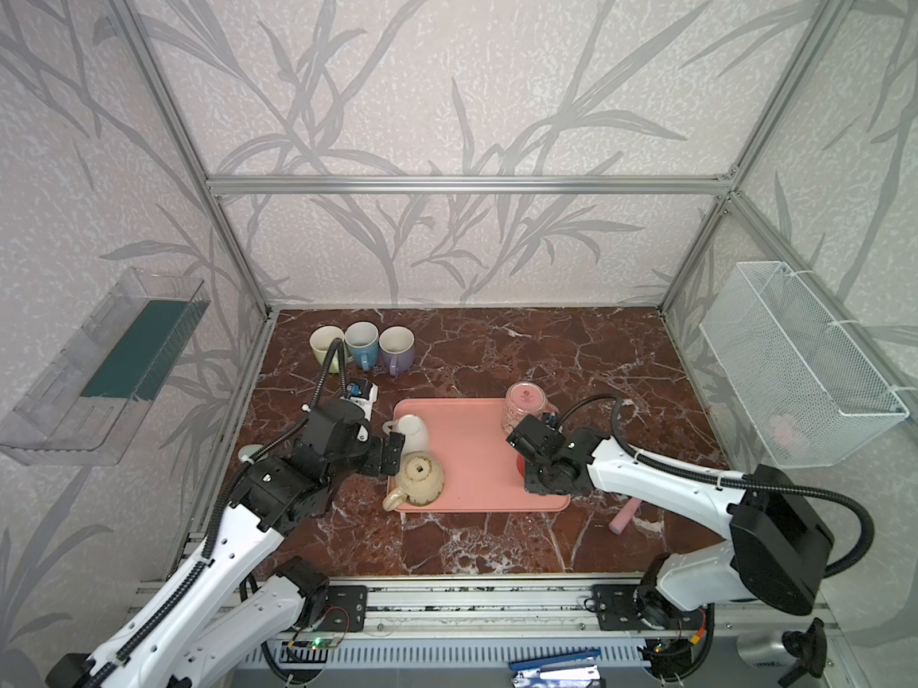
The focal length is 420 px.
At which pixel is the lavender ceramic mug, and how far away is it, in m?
(398, 343), 1.085 m
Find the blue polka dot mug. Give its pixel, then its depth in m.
(361, 337), 1.077 m
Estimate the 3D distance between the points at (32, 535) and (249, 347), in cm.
67.2
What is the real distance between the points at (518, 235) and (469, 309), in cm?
26.4
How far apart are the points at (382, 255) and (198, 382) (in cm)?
54.6
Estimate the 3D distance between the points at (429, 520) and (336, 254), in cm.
71.7
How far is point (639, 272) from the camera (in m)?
1.208
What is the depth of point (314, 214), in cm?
104.6
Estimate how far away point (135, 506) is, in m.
0.777
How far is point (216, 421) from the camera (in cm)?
104.8
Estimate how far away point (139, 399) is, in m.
0.615
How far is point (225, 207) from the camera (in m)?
1.014
